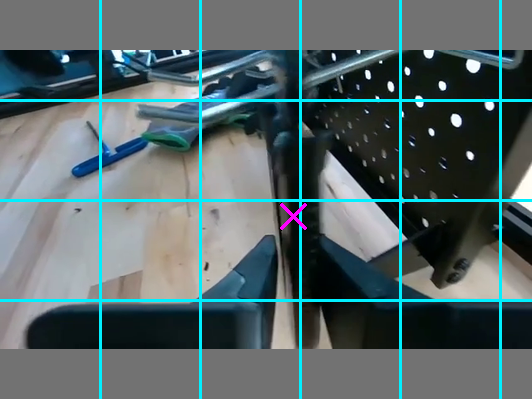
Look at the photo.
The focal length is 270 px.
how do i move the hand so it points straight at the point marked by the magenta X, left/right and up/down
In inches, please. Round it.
left 0 in, up 1 in
